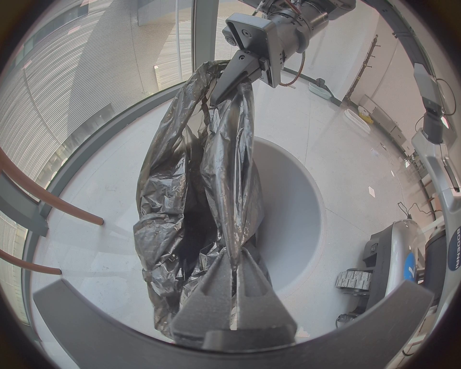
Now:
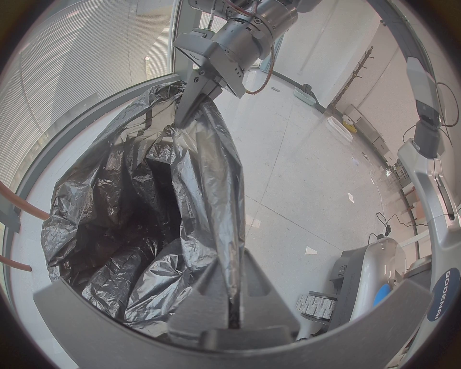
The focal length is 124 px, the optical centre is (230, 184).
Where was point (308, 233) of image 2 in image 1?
[340, 219]
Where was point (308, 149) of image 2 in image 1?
[331, 142]
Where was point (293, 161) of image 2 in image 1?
[320, 154]
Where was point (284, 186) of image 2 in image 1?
[316, 177]
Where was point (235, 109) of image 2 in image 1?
[261, 109]
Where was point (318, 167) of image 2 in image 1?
[343, 159]
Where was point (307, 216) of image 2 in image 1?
[338, 203]
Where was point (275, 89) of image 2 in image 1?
[291, 85]
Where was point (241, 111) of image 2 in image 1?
[266, 110]
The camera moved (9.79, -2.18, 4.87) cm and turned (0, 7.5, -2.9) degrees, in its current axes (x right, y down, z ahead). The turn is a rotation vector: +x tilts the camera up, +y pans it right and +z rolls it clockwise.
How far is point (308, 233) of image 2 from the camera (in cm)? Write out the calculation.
Match in image 1: (340, 219)
Lens distortion: too large to triangulate
Estimated depth ~ 41.1 cm
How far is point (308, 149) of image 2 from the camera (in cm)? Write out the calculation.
Match in image 1: (331, 142)
Lens distortion: too large to triangulate
Estimated depth ~ 67.8 cm
